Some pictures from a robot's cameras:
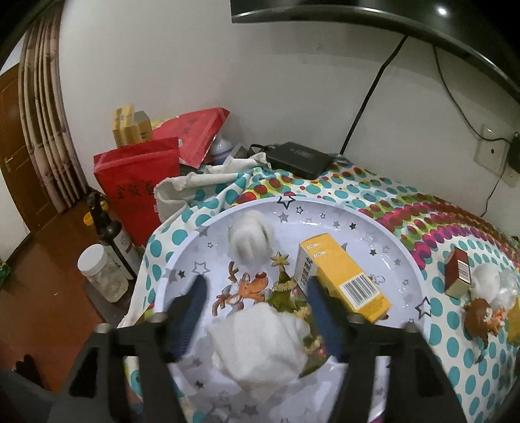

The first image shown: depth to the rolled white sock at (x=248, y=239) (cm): 18.8
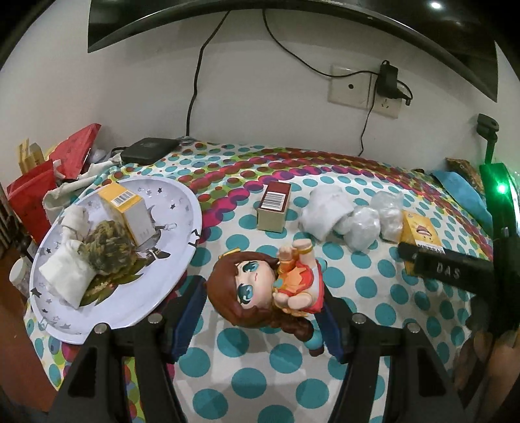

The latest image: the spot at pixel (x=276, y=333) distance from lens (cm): 14.0
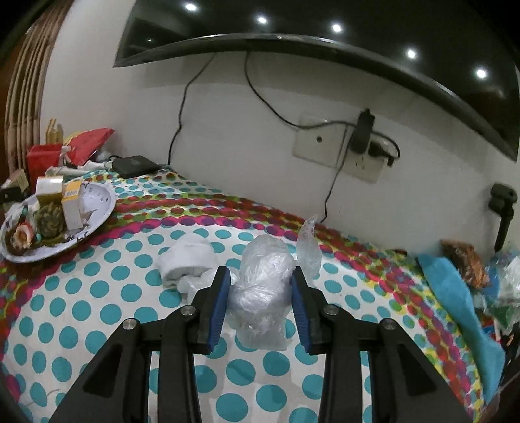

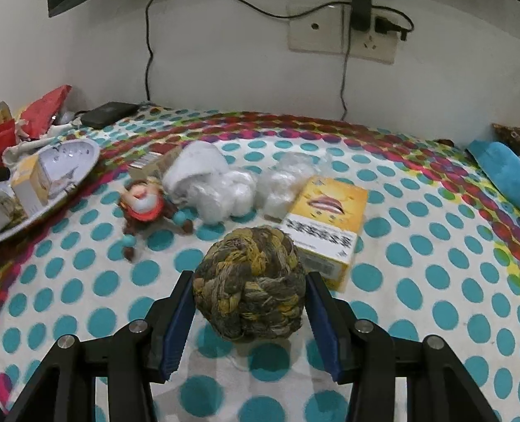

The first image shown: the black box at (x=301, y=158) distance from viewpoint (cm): 35.6
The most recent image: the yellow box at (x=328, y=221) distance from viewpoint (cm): 17.1
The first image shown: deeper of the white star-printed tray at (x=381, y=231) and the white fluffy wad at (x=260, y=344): white star-printed tray
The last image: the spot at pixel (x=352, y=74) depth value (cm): 34.9
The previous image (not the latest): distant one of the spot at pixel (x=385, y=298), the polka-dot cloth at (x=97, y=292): spot at pixel (x=385, y=298)
